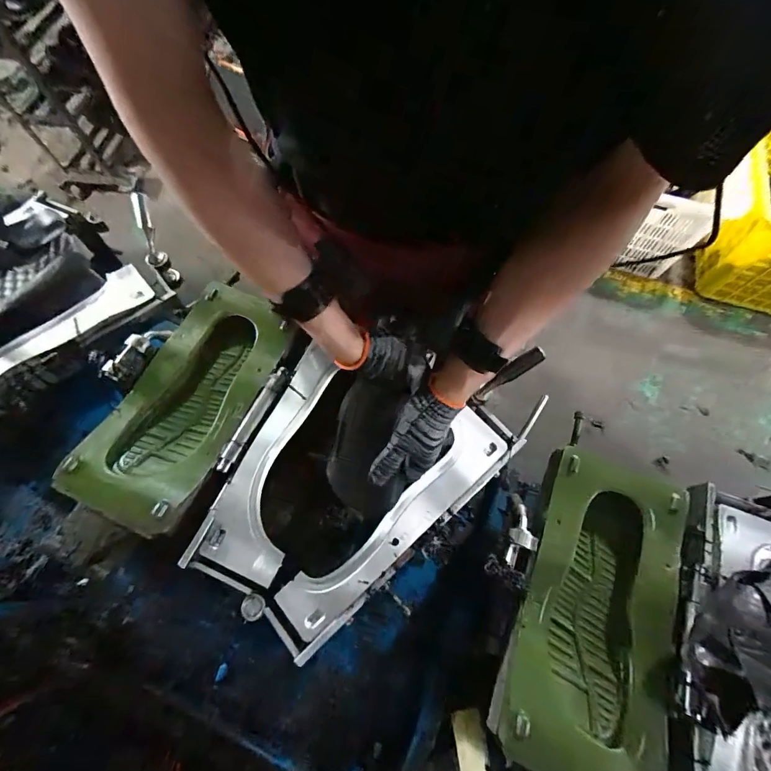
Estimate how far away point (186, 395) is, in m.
0.54
